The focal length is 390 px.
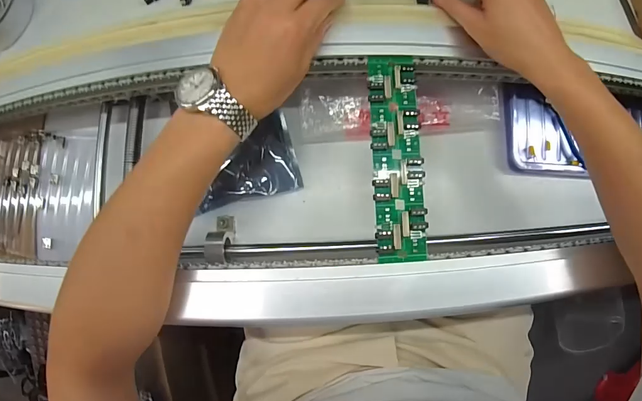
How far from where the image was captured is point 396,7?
0.33 m

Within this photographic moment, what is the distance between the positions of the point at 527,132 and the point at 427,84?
13.3cm

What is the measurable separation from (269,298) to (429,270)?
13.4cm

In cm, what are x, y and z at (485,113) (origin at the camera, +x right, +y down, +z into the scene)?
(19.0, -10.3, 41.6)

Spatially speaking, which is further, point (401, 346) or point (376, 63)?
point (401, 346)

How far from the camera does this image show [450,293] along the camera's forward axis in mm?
301

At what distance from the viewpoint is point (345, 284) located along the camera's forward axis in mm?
306

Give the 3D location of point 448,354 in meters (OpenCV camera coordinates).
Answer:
(0.163, 0.206, 0.464)

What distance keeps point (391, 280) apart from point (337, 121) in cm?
19.3

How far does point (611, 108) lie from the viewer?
0.24m

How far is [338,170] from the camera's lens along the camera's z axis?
432mm

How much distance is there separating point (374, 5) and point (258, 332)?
1.385ft

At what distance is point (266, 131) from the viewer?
16.82 inches

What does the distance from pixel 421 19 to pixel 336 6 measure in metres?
0.09

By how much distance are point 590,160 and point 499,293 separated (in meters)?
0.14

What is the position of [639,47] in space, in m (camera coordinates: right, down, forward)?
(0.372, -0.188, 0.317)

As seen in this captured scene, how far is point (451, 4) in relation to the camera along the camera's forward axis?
304mm

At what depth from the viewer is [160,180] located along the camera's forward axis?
27.2 cm

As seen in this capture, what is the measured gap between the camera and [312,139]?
43.4 cm
